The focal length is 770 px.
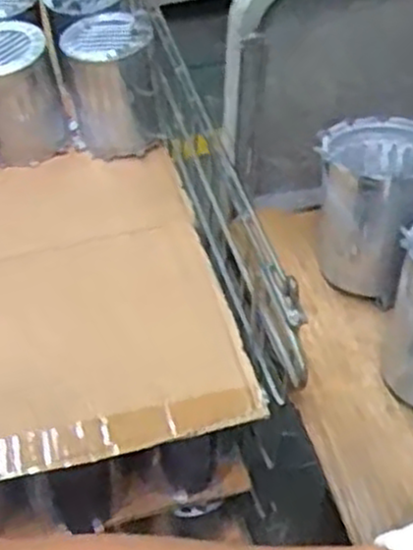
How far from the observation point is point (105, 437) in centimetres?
56.2

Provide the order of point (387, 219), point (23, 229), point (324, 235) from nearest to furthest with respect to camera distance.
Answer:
point (387, 219)
point (324, 235)
point (23, 229)

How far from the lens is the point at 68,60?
718mm

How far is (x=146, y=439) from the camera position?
0.56 m

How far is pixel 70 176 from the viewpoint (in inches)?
30.01

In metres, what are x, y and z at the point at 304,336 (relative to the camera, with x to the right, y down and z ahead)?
(0.074, 0.047, 0.593)

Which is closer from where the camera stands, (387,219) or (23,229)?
(387,219)

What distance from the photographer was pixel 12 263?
68.3 cm

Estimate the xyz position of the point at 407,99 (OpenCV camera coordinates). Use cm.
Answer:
(19.0, -16.6, 73.2)

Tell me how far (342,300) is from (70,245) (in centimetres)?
24.4

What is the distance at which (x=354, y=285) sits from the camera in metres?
0.62

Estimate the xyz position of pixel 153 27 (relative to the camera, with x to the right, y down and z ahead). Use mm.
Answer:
(-49, -231, 714)

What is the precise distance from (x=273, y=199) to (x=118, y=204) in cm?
15.2

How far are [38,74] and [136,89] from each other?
107 millimetres

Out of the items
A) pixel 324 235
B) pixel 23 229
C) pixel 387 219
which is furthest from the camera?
pixel 23 229

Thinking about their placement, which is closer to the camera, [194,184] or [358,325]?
[358,325]

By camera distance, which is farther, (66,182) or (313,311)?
(66,182)

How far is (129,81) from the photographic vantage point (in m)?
0.72

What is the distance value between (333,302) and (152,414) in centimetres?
17.5

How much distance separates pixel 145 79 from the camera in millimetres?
728

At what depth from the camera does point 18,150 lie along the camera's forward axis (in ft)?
2.58

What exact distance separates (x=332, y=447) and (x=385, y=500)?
0.05 m

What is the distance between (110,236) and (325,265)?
196mm
